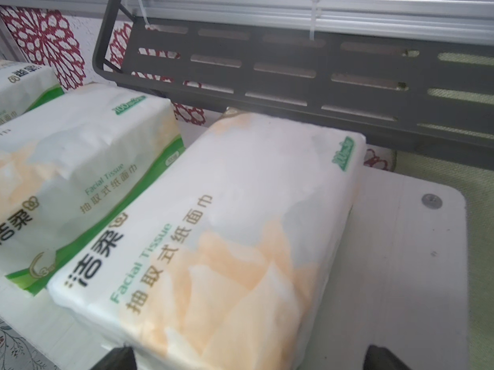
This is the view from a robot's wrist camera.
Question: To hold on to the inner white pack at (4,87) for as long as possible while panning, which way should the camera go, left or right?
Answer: left

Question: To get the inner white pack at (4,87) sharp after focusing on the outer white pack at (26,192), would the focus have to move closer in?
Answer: no

